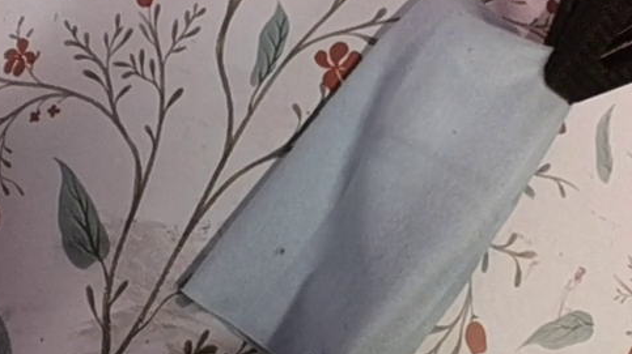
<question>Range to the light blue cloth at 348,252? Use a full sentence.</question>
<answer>The estimated depth of the light blue cloth at 348,252 from the camera is 11.3 centimeters.</answer>
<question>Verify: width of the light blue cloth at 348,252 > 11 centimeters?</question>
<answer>no</answer>
